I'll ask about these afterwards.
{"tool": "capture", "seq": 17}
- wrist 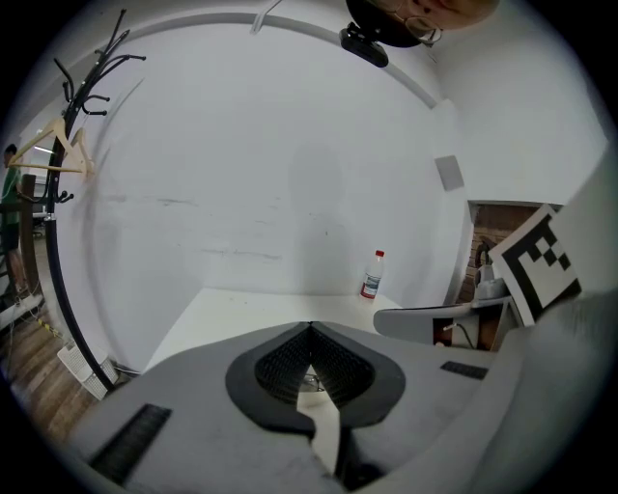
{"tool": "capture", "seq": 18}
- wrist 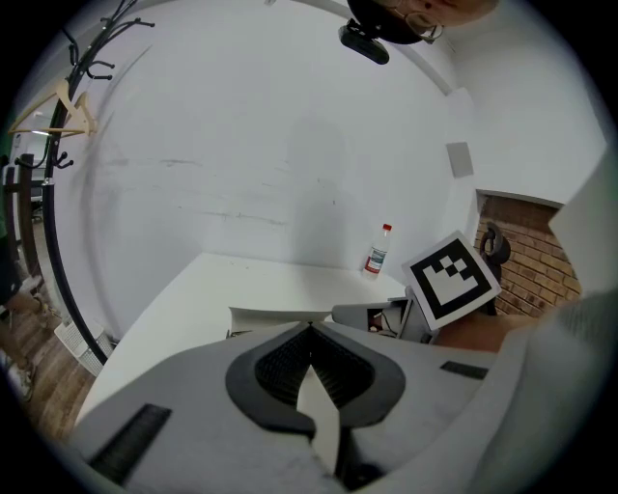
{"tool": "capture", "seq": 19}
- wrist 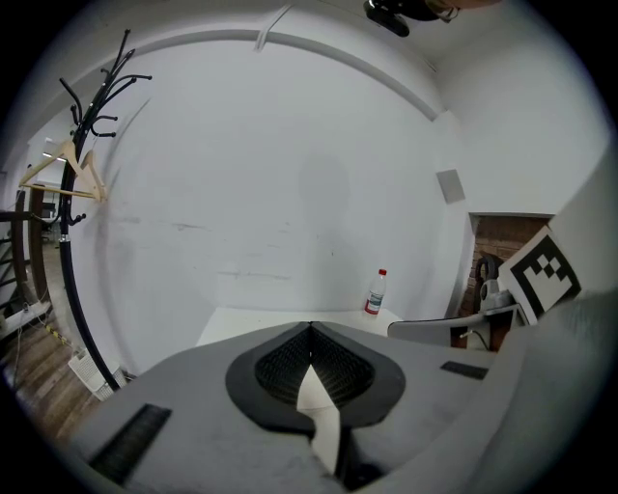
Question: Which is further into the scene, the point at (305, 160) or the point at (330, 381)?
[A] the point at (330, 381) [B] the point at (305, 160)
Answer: B

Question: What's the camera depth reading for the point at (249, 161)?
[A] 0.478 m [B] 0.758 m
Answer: A

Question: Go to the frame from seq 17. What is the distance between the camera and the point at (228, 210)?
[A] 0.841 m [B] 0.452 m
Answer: B

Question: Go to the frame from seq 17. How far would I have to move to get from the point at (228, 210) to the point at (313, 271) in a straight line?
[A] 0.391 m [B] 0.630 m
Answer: A

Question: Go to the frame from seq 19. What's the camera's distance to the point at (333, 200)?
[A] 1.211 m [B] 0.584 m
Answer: B

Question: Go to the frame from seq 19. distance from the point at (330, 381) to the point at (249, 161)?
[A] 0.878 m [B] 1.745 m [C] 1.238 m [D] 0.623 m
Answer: D

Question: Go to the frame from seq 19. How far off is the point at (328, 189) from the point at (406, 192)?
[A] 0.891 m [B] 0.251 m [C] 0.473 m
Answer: C

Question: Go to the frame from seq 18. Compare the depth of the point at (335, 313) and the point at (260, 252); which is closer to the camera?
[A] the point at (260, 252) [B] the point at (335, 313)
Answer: B

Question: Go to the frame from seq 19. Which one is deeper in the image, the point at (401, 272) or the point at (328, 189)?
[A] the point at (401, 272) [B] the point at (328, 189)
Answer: A

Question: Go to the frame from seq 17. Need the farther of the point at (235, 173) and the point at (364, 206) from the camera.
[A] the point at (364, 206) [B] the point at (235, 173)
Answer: A

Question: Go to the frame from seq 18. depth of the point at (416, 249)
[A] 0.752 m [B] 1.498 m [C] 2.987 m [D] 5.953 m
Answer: A

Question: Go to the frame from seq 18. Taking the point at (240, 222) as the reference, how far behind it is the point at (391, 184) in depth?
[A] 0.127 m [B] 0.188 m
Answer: A

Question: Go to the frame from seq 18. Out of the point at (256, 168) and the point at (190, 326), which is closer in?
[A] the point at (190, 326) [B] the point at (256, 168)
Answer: A

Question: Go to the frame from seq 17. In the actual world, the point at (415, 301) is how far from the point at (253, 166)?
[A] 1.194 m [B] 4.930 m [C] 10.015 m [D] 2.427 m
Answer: A

